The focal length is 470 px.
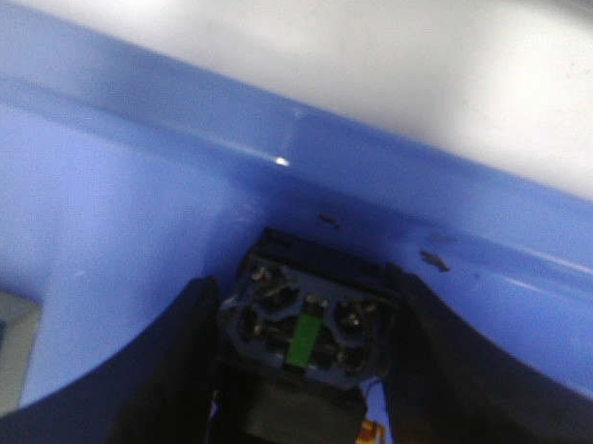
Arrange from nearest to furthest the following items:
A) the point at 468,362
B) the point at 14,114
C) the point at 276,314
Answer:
the point at 468,362, the point at 276,314, the point at 14,114

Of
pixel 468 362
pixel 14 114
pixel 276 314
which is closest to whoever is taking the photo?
pixel 468 362

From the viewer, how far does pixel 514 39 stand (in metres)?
0.118

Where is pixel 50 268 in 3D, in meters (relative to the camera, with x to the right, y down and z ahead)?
(-0.067, 0.013, 0.132)

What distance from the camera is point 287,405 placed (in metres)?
0.103

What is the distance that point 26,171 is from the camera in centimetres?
12.7

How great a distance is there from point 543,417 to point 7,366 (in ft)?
0.409

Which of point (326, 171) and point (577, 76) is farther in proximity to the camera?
point (577, 76)

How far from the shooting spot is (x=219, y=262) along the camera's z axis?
0.422ft

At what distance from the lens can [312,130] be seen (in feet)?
0.303

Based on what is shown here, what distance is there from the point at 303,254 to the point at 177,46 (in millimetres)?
63

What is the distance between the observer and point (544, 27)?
116 mm

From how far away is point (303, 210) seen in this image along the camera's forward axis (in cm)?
12.4

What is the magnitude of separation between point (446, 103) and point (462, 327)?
0.058 m

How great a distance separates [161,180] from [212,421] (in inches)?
2.36

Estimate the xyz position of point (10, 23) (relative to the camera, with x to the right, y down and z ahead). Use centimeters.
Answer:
(-5.6, -3.9, 9.2)

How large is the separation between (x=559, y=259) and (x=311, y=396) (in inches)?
2.26

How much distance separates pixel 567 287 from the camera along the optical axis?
0.122 metres

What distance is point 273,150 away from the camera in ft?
0.308

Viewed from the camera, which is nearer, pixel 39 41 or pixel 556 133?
pixel 39 41

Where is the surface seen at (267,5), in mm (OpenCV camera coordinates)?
(-7, -55, 119)

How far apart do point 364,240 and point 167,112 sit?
2.34 inches
